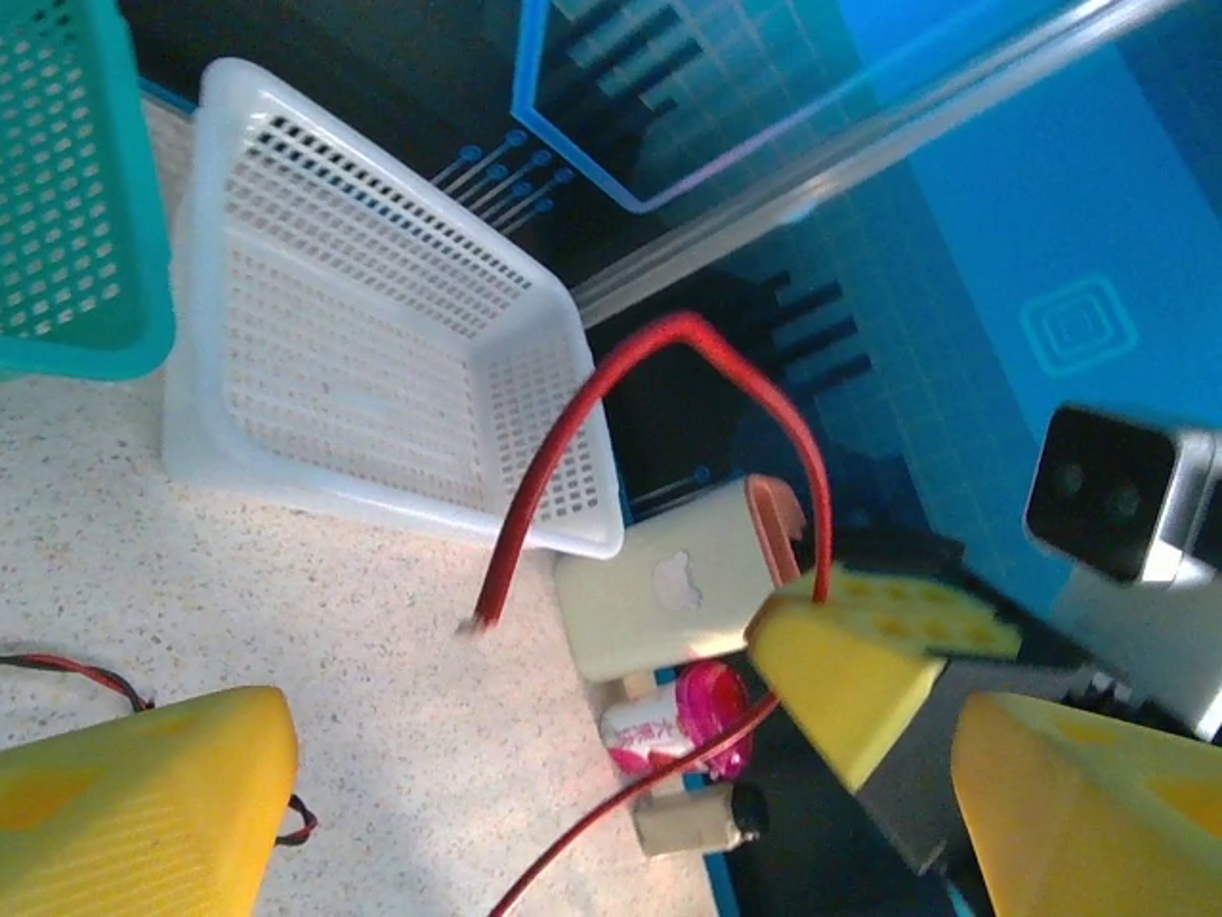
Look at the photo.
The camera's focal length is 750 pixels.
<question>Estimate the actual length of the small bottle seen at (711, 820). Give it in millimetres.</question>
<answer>112 mm</answer>
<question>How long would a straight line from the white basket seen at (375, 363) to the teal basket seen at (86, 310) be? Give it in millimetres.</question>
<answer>251 mm</answer>
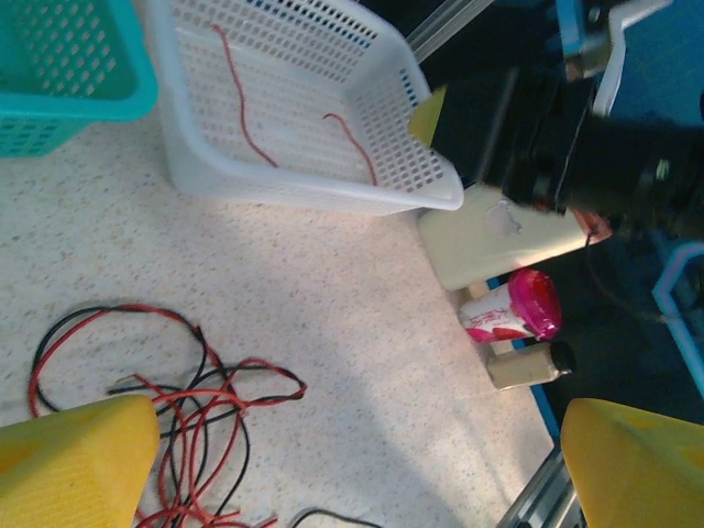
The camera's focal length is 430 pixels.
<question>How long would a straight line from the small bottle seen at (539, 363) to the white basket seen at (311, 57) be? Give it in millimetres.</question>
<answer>486 mm</answer>
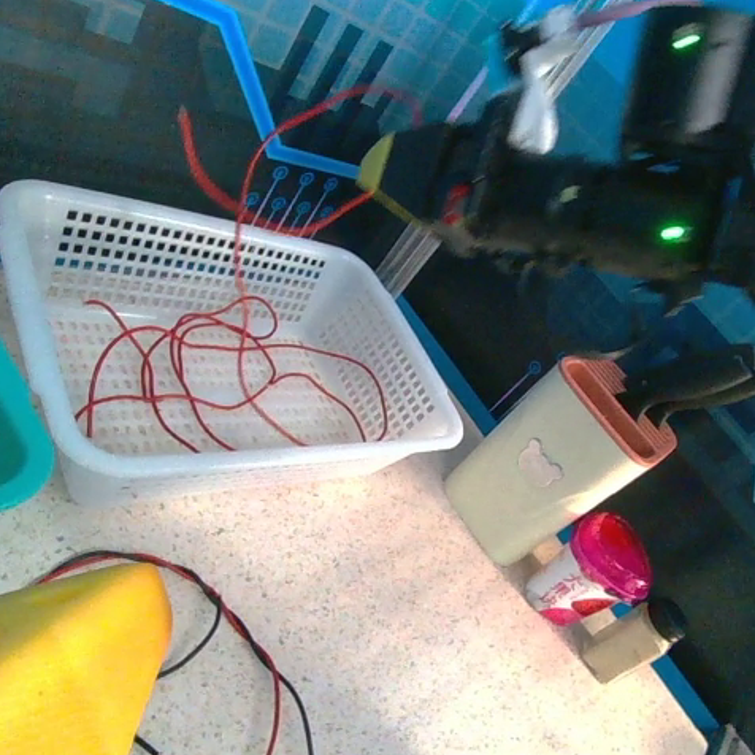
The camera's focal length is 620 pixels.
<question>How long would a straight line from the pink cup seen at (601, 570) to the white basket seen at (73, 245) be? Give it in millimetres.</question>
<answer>539 mm</answer>
